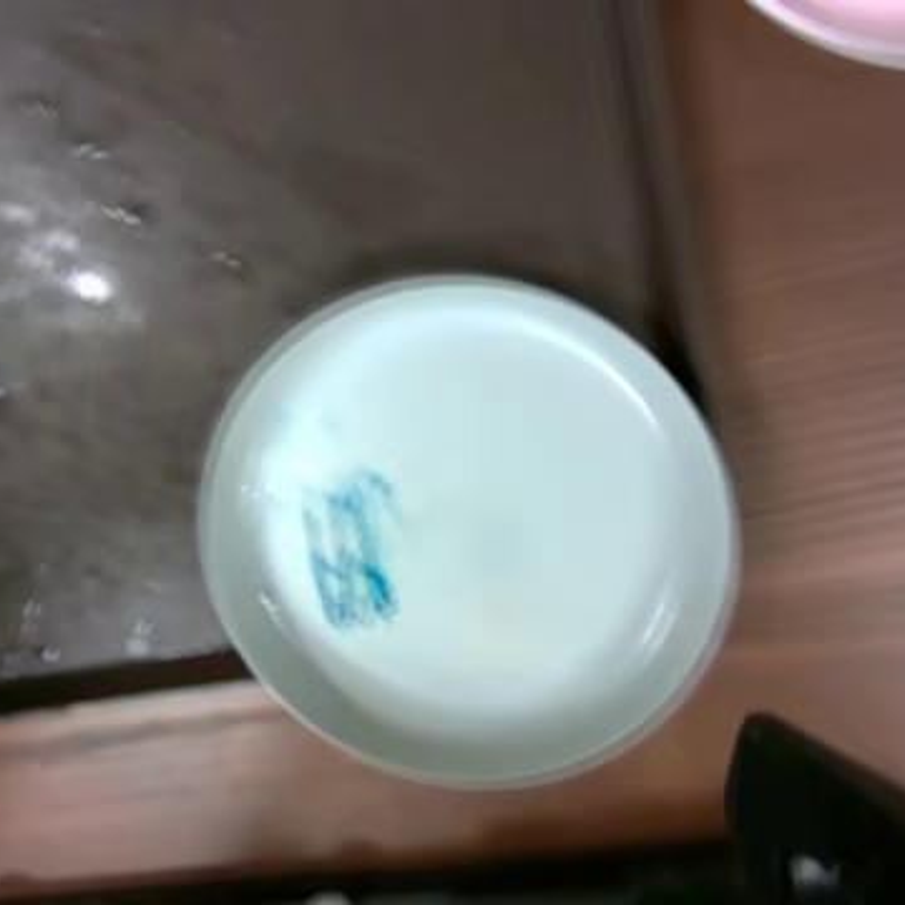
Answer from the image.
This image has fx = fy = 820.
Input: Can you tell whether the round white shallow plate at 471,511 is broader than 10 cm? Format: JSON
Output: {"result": true}
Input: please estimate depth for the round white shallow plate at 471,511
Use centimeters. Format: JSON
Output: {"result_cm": 30.9}
